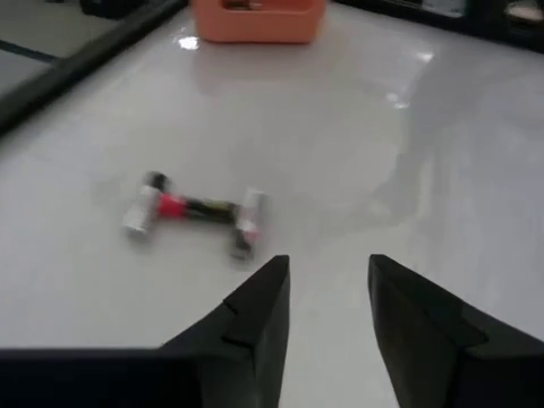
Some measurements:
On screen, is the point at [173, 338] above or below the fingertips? Below
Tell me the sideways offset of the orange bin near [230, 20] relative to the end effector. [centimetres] Left 7 centimetres
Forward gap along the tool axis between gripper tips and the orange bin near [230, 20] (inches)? About 13 inches
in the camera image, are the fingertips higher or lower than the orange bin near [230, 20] Lower
